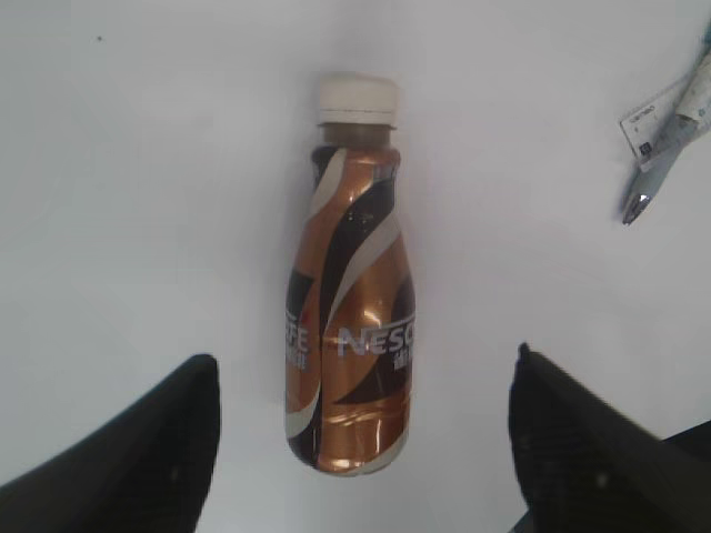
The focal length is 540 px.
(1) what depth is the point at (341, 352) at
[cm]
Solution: 21.9 cm
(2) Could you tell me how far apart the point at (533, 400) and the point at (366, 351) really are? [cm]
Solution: 11.8 cm
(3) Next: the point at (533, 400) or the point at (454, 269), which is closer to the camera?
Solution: The point at (533, 400)
